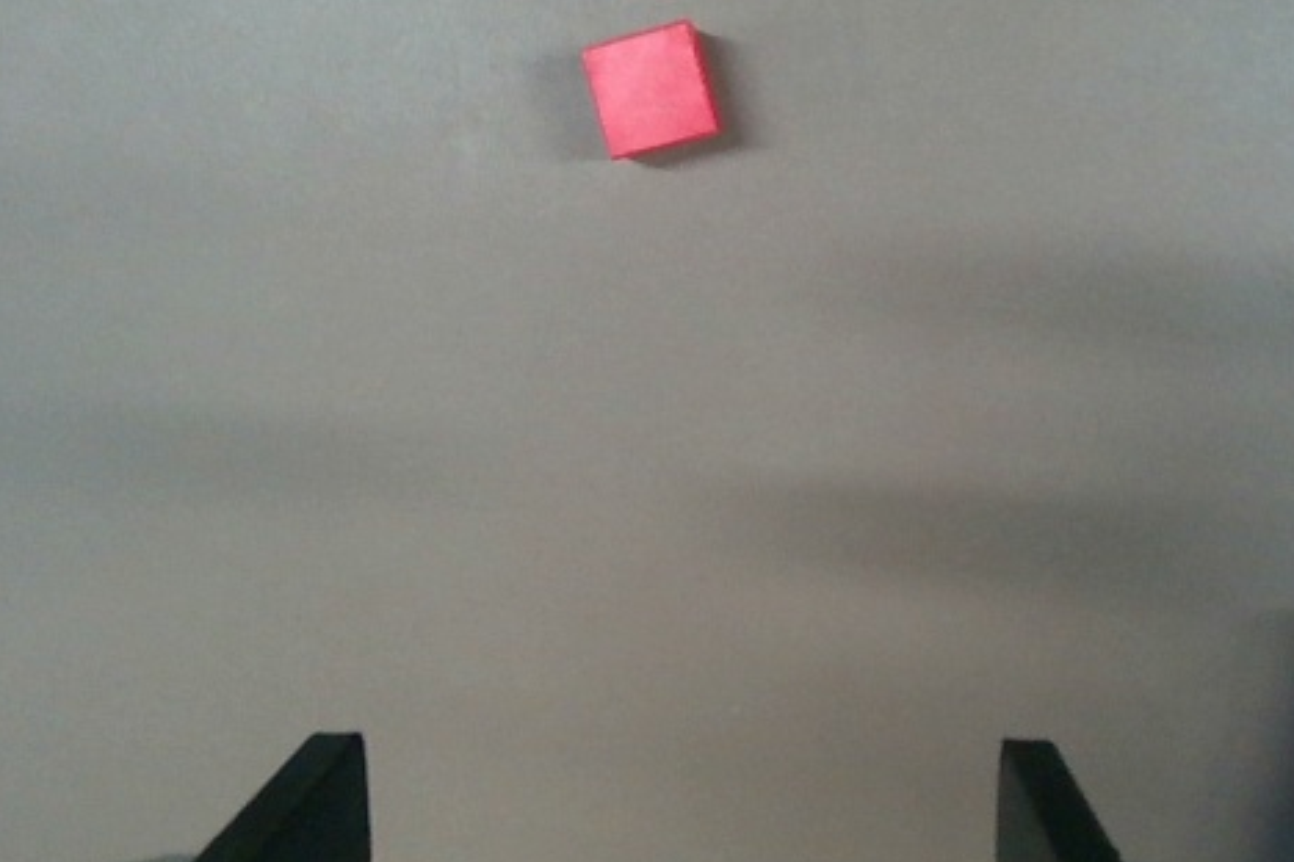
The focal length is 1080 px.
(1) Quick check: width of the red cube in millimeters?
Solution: Around 32 millimeters.
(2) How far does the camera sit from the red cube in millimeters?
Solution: Around 298 millimeters.
